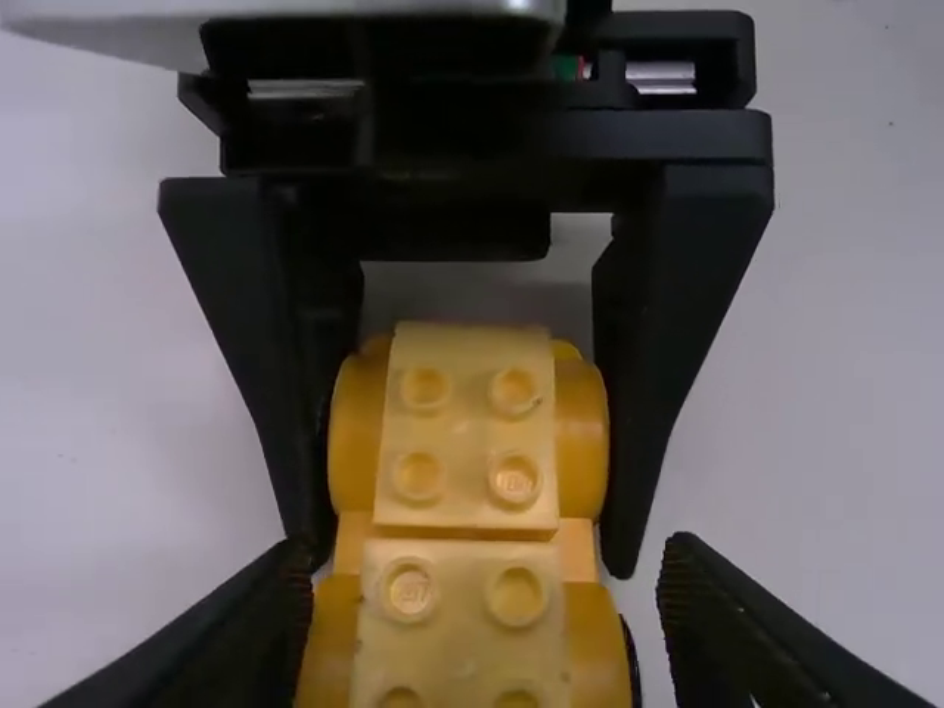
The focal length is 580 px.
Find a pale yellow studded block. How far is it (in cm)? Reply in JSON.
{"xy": [460, 618], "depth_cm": 8.8}
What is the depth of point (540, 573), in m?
0.091
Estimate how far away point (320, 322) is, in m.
0.107
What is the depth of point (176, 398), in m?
0.147
